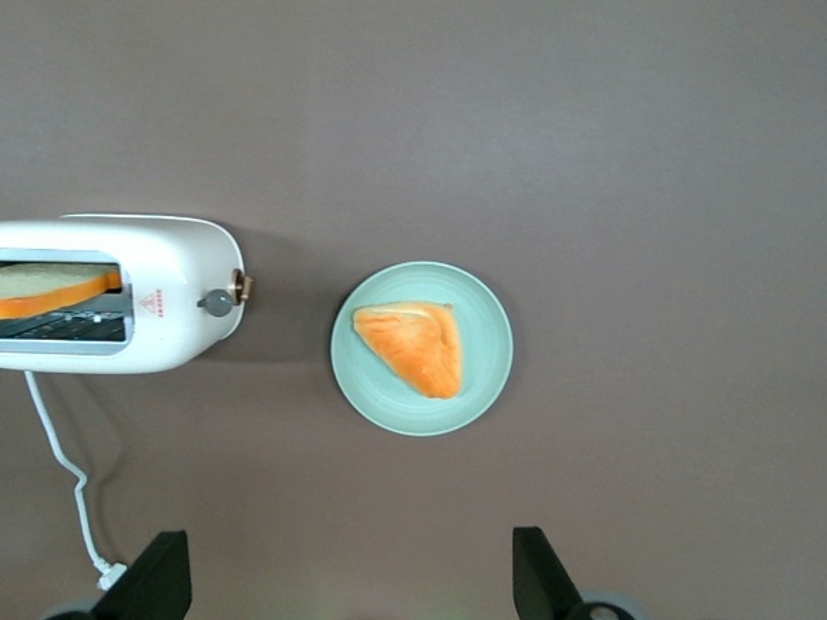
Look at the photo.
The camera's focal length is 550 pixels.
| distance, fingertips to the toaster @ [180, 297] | 0.35 m. |
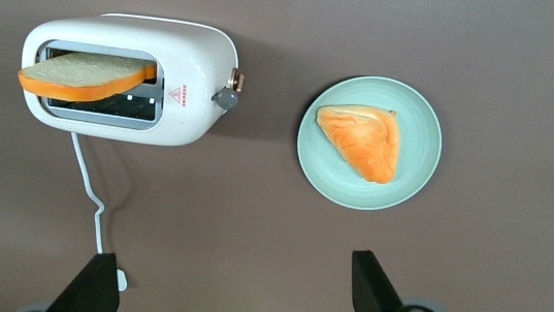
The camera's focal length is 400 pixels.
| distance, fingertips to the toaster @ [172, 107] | 0.30 m. |
